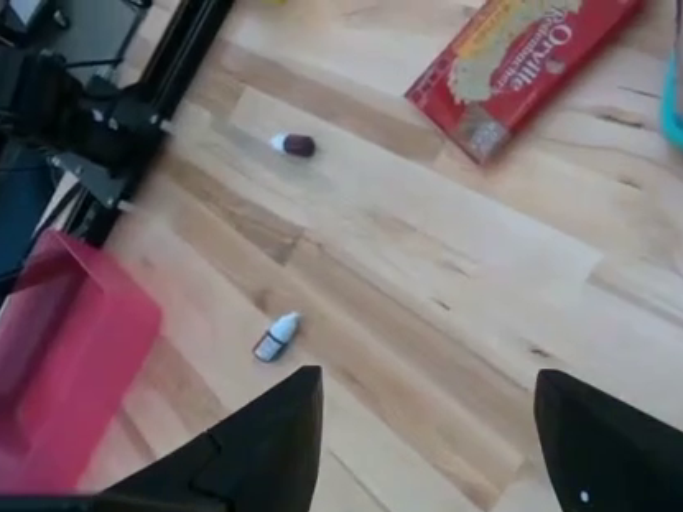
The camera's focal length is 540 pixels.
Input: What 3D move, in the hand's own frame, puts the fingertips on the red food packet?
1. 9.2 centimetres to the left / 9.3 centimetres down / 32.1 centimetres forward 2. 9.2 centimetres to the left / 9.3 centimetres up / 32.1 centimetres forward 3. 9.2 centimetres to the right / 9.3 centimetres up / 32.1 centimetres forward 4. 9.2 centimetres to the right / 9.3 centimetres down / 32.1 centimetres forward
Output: 3
